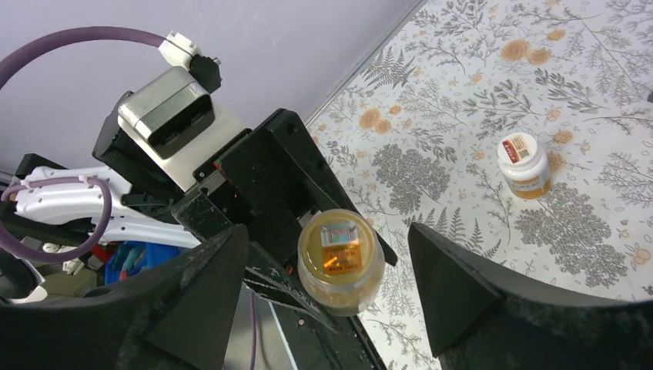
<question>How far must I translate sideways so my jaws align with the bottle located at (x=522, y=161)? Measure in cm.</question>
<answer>21 cm to the right or so.</answer>
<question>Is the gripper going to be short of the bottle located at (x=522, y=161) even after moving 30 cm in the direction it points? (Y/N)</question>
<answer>N</answer>
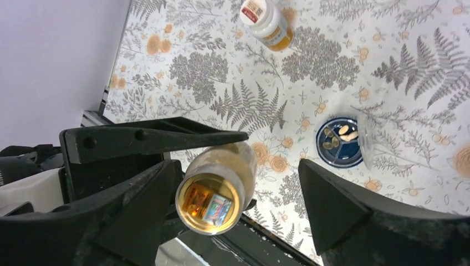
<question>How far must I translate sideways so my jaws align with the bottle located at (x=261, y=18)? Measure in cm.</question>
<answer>3 cm to the right or so.</answer>
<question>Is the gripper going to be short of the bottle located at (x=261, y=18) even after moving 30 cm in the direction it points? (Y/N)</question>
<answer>N</answer>
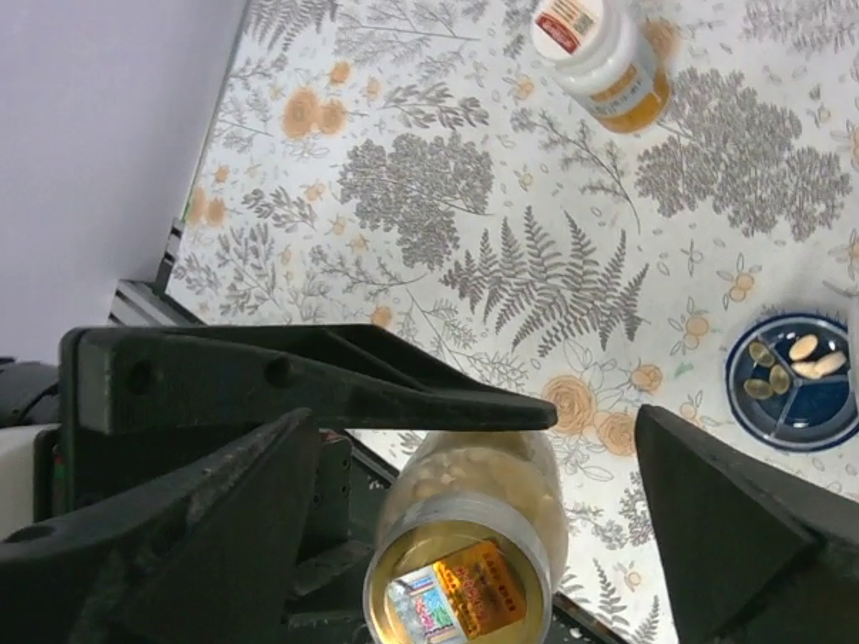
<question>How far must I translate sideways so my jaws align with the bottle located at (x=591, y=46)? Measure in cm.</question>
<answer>6 cm to the right or so.</answer>
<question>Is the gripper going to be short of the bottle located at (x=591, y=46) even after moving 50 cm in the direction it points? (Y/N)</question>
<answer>N</answer>
